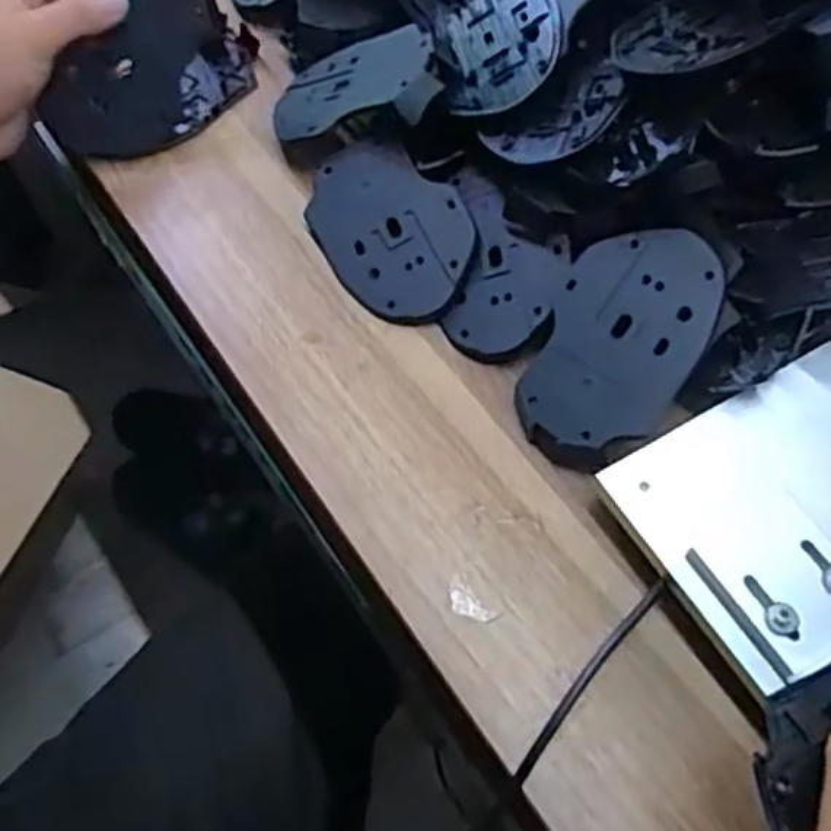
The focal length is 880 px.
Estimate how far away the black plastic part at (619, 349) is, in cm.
40.3
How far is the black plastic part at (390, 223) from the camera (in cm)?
46.4
